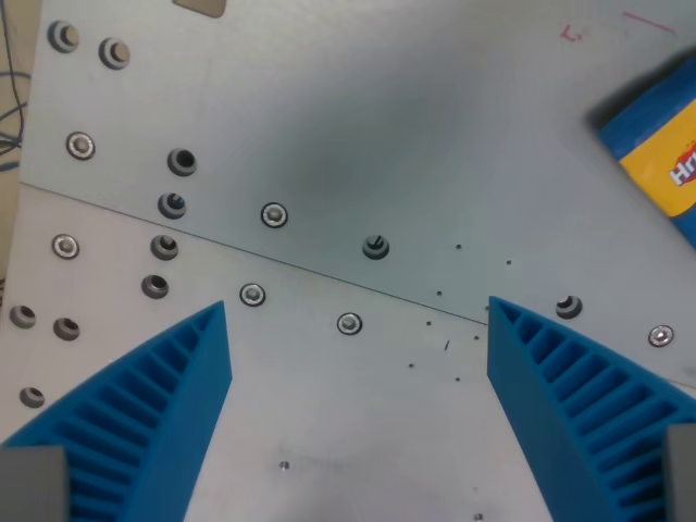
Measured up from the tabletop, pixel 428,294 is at 0.0 inches.
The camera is 16.1 inches above the tabletop.
